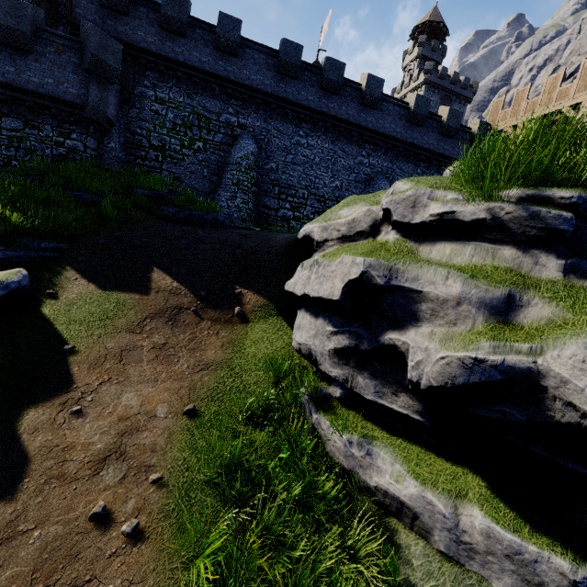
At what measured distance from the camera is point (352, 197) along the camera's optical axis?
7.06 metres

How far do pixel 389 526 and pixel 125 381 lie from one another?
5.89 meters

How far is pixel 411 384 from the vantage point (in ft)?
15.2

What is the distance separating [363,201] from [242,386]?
5277 millimetres

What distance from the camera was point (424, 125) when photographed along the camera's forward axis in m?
22.2

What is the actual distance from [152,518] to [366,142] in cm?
2392

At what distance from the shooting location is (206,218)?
15.1m

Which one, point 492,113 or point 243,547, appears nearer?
point 243,547

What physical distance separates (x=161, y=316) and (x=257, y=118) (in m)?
16.6

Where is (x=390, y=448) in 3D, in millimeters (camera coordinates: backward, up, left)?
(-5201, -2738, -1717)

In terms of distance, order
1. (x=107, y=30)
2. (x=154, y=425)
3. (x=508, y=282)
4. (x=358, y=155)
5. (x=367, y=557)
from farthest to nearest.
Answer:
(x=358, y=155) > (x=107, y=30) > (x=154, y=425) > (x=367, y=557) > (x=508, y=282)

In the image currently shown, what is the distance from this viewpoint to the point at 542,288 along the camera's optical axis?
4.15 metres

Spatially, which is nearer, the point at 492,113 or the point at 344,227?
the point at 344,227

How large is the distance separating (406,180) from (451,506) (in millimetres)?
5796

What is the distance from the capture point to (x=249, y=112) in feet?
63.5

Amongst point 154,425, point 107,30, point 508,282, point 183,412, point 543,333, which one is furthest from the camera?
point 107,30

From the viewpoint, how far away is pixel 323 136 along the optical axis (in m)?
20.9

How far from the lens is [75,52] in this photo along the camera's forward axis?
13899 millimetres

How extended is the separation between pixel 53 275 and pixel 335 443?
361 inches

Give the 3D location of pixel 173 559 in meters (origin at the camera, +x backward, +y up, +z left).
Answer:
(-4.14, -3.74, 1.69)

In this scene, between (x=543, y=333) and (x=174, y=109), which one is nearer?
(x=543, y=333)

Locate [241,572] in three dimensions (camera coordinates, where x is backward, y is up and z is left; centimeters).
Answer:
(-401, -380, 72)

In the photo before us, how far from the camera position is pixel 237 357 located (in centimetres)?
825
